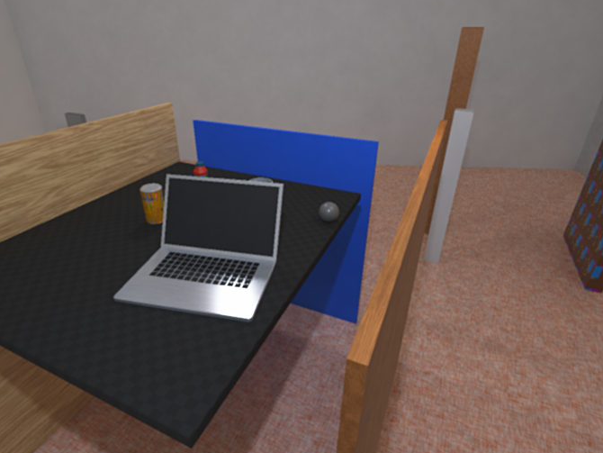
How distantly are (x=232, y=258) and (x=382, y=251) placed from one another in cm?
175.8

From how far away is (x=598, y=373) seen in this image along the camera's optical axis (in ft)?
5.67

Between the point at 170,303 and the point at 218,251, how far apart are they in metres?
0.22

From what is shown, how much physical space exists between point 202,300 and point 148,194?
45.9 cm

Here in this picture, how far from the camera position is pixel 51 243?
3.470 ft

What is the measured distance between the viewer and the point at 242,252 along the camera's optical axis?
1.00 m

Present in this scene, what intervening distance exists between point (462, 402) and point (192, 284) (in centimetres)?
131.0

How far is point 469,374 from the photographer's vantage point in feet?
5.58

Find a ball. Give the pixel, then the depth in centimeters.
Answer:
(328, 212), 116.9 centimeters

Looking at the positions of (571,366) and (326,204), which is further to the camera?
(571,366)

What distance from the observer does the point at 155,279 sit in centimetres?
90.2

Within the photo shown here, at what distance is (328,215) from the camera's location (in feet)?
3.84

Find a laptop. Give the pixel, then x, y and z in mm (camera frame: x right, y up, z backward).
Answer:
(211,249), at (-255, -64, -1012)

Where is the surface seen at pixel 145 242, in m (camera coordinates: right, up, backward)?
(-0.473, -0.050, -1.074)

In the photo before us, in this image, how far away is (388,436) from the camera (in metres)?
1.43

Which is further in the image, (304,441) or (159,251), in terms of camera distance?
(304,441)

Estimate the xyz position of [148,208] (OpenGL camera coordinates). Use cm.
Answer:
(-49.1, 5.6, -113.9)

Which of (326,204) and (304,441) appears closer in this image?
(326,204)

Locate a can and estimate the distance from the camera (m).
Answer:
(153,203), 1.132 m

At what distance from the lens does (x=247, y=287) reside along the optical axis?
884mm
